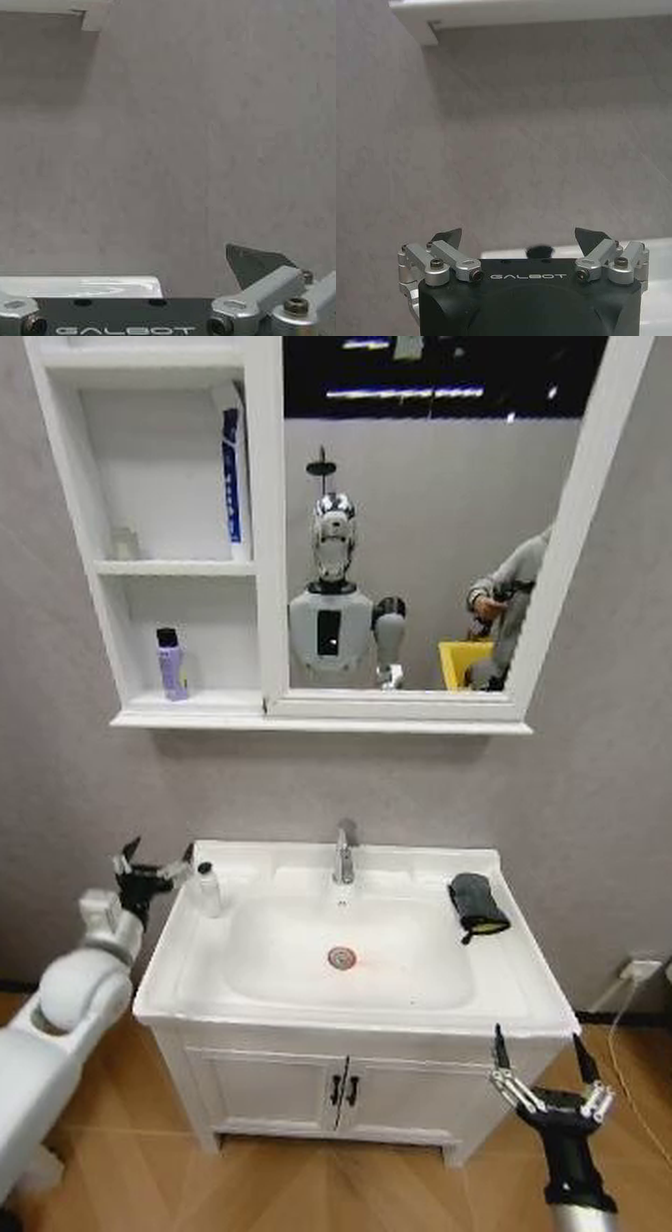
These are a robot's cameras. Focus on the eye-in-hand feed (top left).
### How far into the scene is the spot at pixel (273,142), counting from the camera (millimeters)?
793 millimeters

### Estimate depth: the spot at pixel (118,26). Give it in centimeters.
73.8 centimeters

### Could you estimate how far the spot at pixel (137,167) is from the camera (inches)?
29.1 inches

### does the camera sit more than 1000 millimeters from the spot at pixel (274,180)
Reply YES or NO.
NO

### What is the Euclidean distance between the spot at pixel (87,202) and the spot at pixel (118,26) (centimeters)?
26.3 centimeters

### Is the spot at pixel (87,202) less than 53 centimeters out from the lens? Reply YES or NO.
NO

